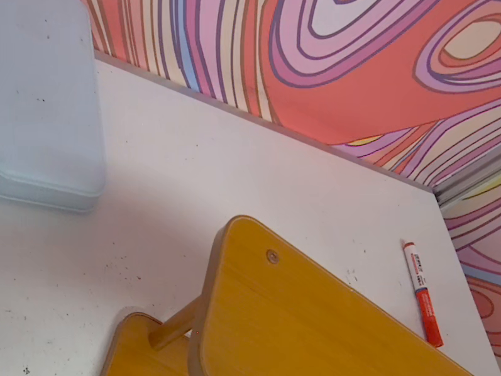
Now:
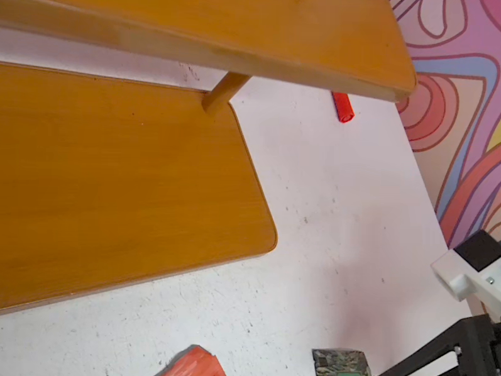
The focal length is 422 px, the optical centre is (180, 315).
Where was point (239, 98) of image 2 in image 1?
hidden
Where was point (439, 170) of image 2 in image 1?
out of view
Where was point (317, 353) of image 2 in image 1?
out of view
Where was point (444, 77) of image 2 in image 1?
out of view
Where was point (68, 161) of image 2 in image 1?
out of view
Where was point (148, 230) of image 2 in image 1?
out of view
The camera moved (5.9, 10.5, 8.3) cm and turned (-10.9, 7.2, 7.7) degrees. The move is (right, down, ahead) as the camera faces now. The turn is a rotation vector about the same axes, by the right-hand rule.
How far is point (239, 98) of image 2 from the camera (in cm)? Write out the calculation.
Match in image 1: hidden, so can't triangulate
Depth ~ 38.9 cm
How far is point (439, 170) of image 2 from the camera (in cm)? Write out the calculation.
Match in image 1: out of view, so can't triangulate
Depth ~ 65.0 cm
